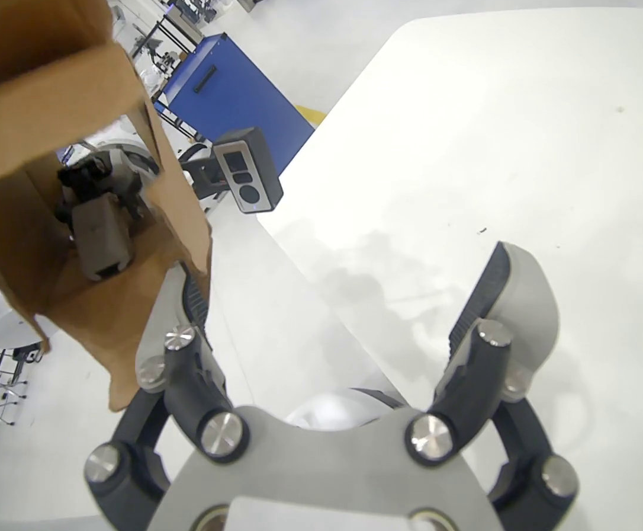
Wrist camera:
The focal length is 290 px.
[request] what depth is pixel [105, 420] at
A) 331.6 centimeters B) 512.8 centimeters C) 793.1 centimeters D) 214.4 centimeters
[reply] D
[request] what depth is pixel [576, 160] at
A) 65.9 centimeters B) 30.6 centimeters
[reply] B
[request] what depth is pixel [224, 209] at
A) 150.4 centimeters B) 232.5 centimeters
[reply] B
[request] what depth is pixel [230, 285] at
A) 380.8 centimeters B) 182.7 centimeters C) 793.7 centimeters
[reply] B
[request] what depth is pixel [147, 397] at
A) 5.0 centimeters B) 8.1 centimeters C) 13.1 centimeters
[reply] B
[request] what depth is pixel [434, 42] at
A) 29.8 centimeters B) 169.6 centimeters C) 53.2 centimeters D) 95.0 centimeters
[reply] C
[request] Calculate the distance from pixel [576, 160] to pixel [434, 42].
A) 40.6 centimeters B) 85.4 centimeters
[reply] A
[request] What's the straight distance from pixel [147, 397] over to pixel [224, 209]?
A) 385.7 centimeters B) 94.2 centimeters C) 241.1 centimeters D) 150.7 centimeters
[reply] C
